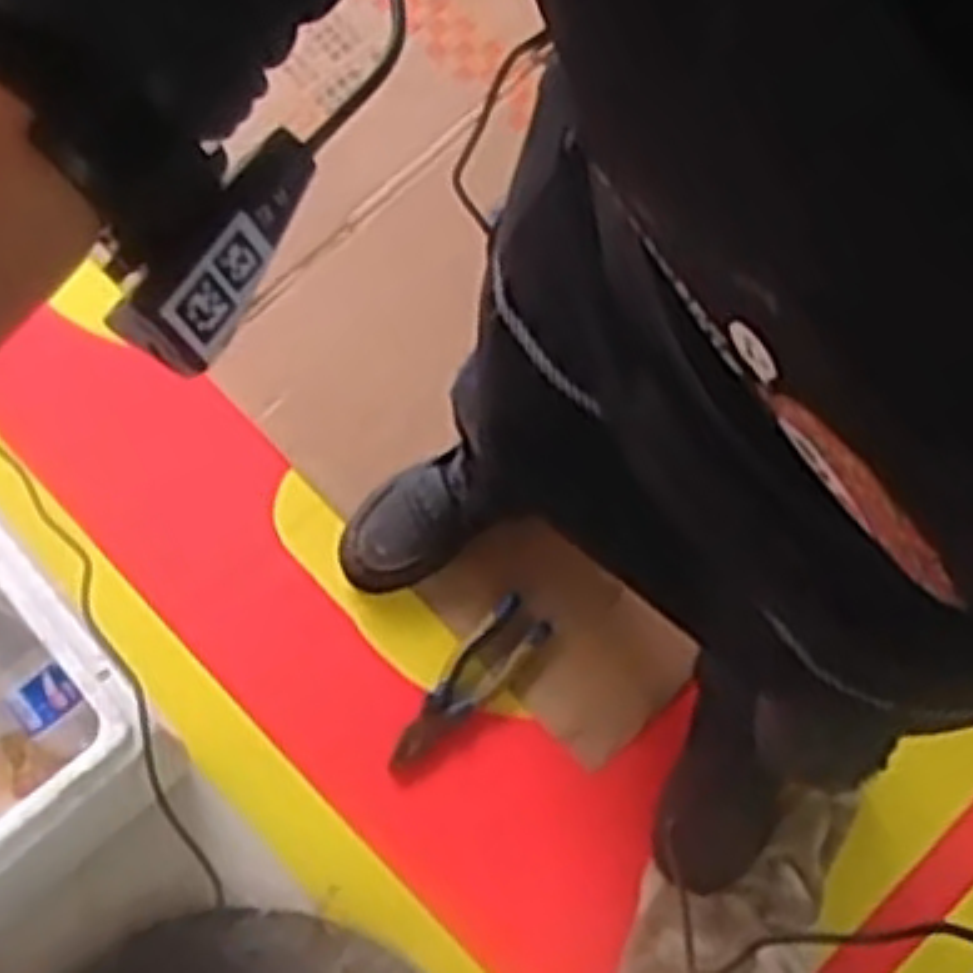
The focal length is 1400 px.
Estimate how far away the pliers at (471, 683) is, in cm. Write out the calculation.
Opposite edges: (530, 614), (393, 772)
Real size across the view ≈ 19.6 cm
Size in pixels = √((530 − 393)² + (772 − 614)²) = 209 px
Distance from the camera = focal length × real size / size in pixels = 1400 × 19.6 / 209 = 131.3 cm
